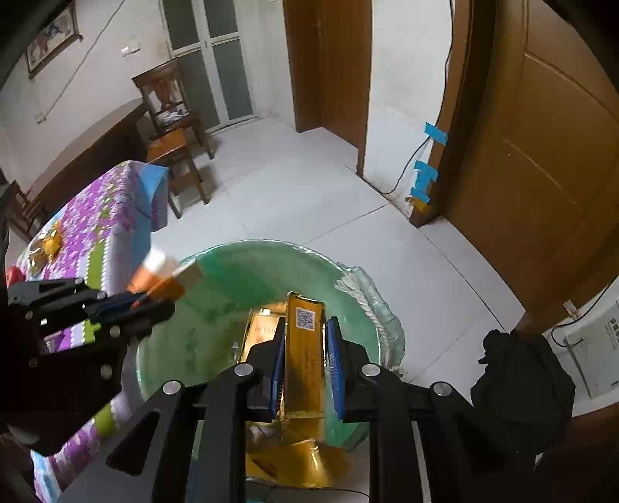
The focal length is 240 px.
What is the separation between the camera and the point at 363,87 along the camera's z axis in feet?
3.957

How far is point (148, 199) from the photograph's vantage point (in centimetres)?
48.2

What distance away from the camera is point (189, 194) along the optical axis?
4.881ft

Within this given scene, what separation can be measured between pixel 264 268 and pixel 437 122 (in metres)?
0.951

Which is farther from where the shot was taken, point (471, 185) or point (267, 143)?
point (267, 143)

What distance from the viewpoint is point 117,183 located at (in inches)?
14.92

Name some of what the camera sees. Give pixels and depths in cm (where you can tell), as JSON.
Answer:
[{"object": "wooden chair", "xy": [170, 116], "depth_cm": 139.2}, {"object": "gold box", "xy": [306, 348], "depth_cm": 10.5}, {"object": "black bag", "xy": [518, 379]}]

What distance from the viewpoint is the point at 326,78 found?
4.745 ft

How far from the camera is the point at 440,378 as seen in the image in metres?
0.778

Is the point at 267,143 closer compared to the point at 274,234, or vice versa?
the point at 274,234

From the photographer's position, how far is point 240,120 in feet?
6.983

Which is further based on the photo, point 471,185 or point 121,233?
point 471,185

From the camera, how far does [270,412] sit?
6.1cm

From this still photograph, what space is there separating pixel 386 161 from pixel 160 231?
1.432 metres

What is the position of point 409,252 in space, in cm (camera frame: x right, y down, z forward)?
(50.1, -5.8, 111.7)

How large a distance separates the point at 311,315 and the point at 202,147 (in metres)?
2.339

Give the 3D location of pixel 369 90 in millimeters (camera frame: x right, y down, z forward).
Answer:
(313, -896, 958)

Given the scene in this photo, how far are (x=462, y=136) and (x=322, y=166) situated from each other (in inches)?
38.37
